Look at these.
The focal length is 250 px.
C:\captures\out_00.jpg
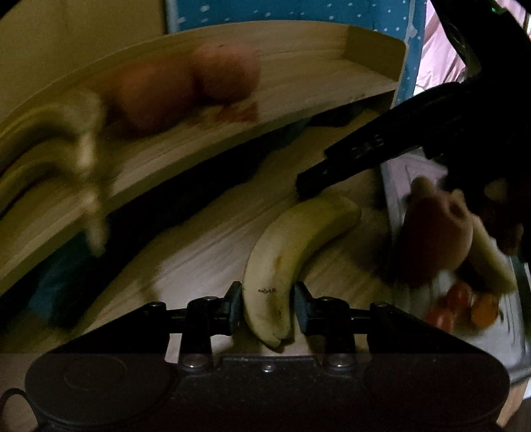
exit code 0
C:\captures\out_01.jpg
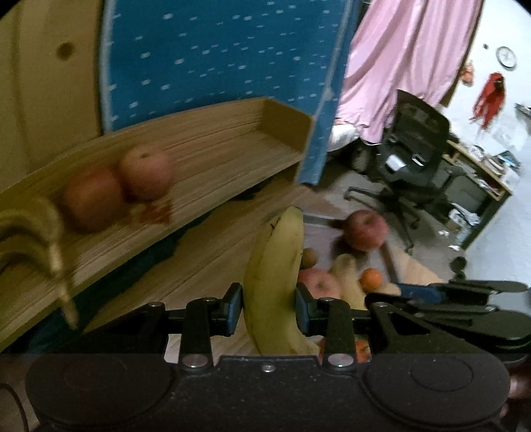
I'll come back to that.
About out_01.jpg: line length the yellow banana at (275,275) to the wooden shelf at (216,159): 259 mm
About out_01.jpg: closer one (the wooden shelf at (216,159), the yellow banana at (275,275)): the yellow banana
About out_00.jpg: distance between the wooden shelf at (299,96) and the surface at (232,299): 199 mm
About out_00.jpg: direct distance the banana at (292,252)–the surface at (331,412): 117 mm
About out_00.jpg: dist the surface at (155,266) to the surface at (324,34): 371 mm
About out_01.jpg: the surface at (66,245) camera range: 193 mm
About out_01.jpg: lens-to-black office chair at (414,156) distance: 1199 mm
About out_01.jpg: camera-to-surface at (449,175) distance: 1132 mm
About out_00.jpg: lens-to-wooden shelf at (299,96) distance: 220 mm
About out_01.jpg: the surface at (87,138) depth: 212 mm
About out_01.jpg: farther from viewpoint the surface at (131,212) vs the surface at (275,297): the surface at (131,212)
